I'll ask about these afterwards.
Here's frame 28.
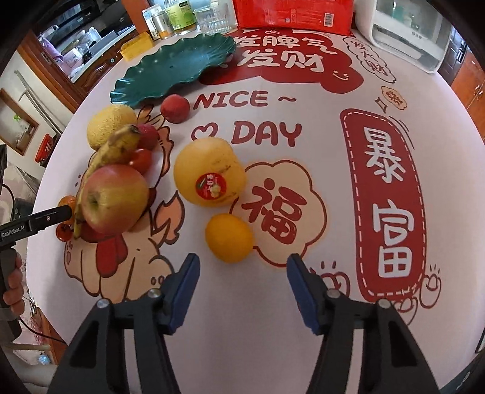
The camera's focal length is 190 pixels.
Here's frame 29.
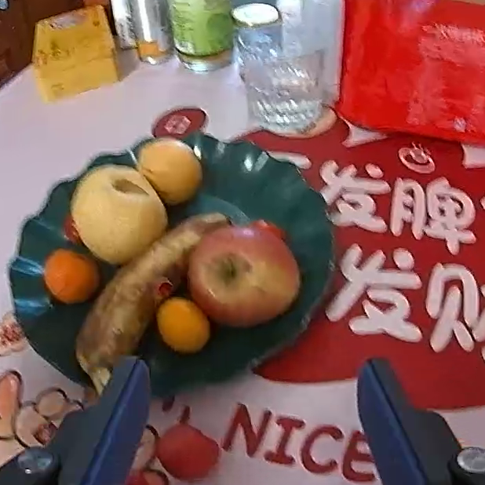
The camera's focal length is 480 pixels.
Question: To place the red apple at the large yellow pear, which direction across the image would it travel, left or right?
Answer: Left.

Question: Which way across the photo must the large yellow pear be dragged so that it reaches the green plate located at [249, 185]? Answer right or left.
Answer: Right.

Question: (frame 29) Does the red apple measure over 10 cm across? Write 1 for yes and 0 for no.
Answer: 0

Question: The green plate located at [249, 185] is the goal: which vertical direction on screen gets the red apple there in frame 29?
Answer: Up.

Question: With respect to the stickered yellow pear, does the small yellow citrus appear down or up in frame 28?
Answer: Down.

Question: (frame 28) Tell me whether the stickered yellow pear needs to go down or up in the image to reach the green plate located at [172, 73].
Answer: Up.

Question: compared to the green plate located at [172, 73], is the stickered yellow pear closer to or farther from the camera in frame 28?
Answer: Closer.

